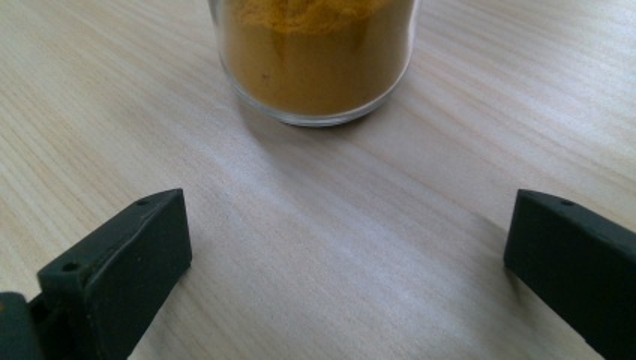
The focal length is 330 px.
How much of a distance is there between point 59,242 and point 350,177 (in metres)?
0.12

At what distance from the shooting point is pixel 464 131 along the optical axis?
0.515ft

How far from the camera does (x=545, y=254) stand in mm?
86

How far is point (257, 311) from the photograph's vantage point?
0.398ft

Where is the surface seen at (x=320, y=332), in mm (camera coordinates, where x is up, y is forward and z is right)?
(-55, 118, 1)

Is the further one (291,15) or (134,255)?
(291,15)

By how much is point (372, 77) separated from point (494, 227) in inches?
3.19

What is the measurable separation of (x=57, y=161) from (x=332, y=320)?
0.14 m

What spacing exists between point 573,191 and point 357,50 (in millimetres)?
112

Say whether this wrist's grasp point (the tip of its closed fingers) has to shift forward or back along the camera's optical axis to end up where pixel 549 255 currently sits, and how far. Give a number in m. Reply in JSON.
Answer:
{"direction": "back", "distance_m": 0.028}

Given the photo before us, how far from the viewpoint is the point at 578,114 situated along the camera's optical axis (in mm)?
161

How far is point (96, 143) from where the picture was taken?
0.16 m

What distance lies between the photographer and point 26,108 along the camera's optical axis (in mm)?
166

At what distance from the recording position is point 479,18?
19.4 centimetres

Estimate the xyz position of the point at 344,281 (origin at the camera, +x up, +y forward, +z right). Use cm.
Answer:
(-3.9, 12.6, 1.0)

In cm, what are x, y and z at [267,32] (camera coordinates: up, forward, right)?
(5.3, 11.7, -1.8)

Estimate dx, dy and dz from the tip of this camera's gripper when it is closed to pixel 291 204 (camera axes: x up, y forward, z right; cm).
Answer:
(-0.4, 2.9, -2.0)

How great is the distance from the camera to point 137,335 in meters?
0.08

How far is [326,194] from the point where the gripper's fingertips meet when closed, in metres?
0.03

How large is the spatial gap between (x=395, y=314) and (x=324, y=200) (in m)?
0.05

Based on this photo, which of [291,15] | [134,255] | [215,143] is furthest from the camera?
[215,143]

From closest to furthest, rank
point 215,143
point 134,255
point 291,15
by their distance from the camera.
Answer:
point 134,255 → point 291,15 → point 215,143

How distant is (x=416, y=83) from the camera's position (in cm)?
17.1

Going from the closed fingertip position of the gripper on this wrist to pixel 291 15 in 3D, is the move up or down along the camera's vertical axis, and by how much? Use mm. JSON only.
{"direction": "up", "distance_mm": 62}

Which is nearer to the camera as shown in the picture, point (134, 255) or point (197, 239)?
point (134, 255)

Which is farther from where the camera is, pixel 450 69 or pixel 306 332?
pixel 450 69
